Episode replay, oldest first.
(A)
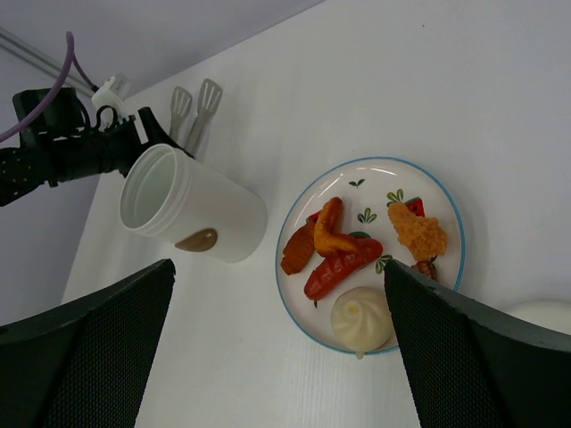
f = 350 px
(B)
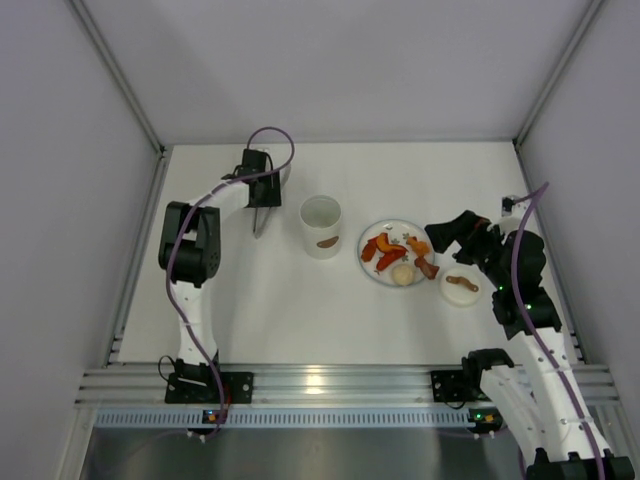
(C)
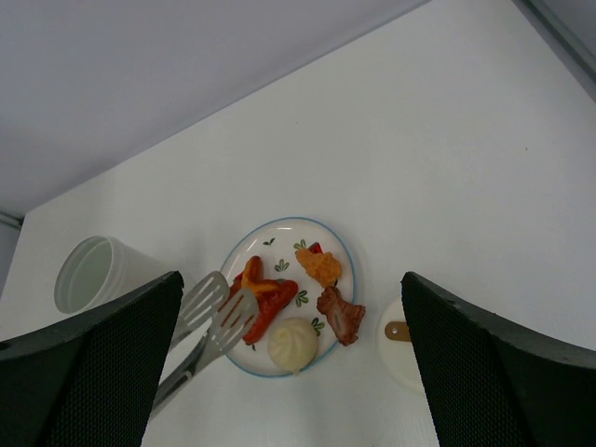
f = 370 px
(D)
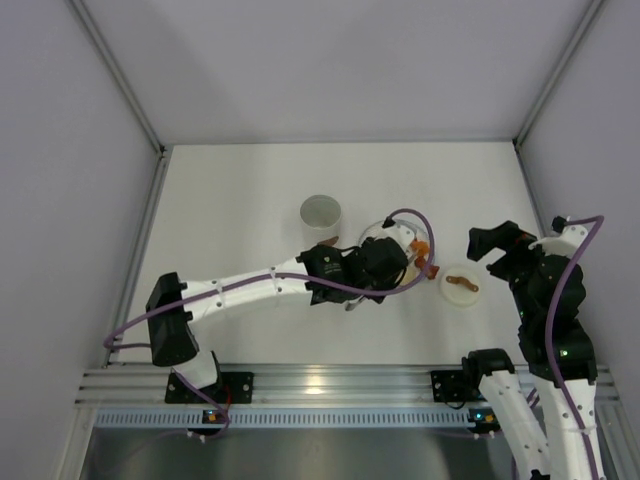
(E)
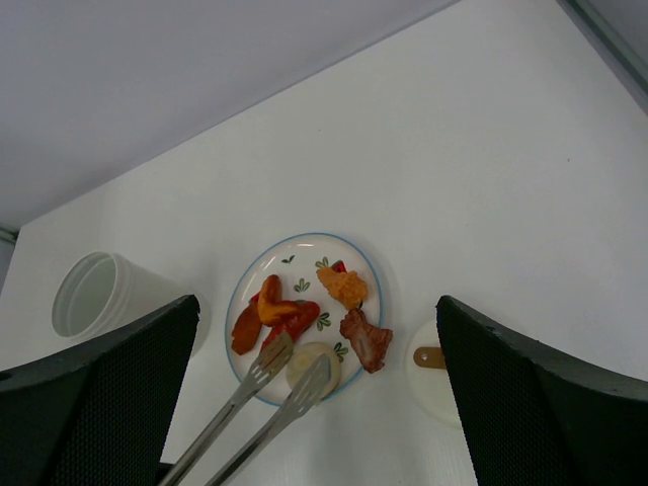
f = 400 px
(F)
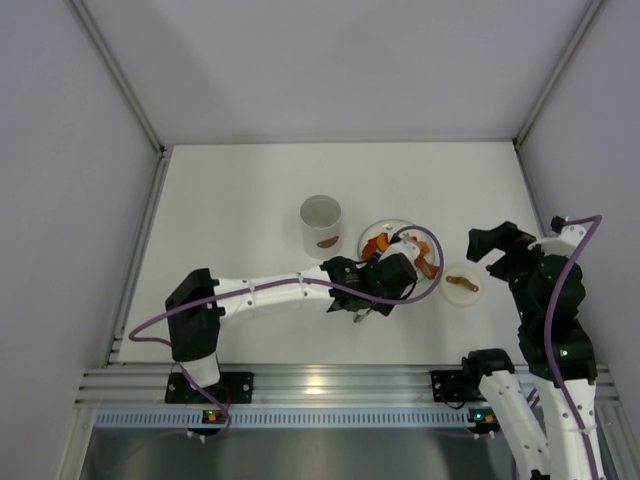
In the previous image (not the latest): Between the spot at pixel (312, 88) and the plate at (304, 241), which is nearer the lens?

plate at (304, 241)

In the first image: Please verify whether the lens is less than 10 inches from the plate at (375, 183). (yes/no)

no

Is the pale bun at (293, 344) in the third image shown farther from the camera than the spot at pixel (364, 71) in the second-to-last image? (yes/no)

no

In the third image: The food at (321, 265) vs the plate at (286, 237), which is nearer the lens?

food

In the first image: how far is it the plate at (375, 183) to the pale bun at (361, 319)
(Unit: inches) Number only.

6.0

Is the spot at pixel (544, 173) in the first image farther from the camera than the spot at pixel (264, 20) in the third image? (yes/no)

no

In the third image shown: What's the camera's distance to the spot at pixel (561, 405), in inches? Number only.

2.4

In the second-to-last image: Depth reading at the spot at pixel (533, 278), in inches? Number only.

15.0

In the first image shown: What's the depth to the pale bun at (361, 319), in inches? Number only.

12.0

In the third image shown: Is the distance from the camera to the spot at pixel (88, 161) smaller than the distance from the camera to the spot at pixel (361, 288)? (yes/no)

no

